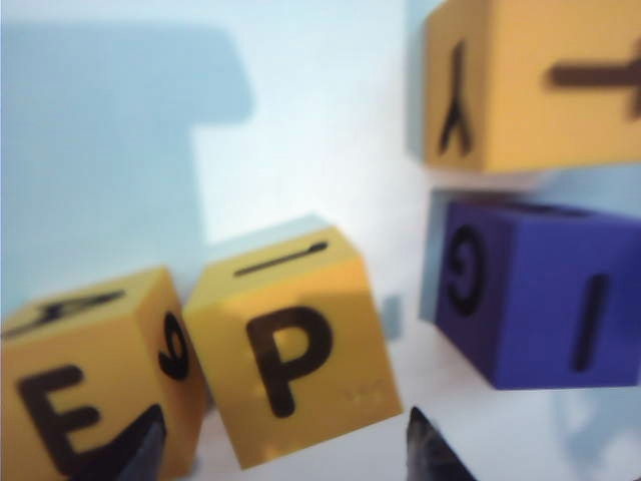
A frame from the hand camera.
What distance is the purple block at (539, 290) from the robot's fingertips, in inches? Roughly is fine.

3

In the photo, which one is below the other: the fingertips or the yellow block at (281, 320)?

the fingertips

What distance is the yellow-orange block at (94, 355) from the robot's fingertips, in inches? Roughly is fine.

2

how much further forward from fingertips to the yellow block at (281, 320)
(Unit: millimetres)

33

